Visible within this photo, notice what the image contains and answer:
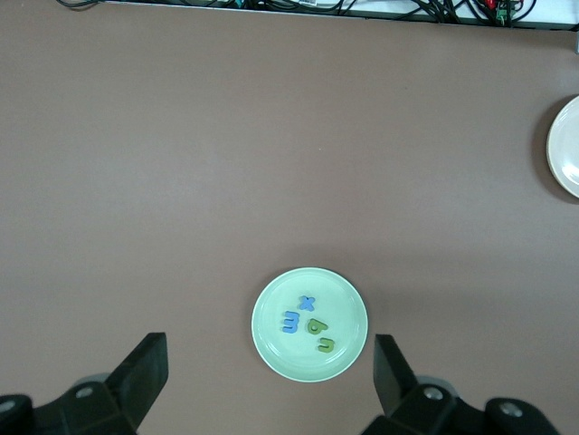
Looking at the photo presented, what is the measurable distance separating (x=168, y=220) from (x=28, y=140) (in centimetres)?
28.6

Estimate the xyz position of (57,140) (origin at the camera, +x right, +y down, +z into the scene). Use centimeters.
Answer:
(-41.7, -14.4, 61.7)

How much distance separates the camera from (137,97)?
0.617m

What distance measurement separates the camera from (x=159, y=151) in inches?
24.38

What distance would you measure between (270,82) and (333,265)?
344 millimetres

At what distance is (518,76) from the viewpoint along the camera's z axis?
62.2 centimetres

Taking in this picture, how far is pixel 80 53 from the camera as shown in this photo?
0.615 meters

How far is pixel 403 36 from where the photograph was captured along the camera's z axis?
62.0 centimetres

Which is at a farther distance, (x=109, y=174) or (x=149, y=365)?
(x=109, y=174)

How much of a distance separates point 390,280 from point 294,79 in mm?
396

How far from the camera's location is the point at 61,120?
616 millimetres

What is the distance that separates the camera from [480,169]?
2.051 feet

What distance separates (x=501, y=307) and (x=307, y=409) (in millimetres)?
397

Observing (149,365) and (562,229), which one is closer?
(149,365)

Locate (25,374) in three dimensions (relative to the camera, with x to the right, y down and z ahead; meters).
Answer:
(-0.478, 0.274, 0.624)

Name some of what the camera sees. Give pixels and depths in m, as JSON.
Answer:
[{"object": "green plate", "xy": [289, 353], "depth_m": 0.625}]

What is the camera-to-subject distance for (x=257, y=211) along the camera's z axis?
624mm
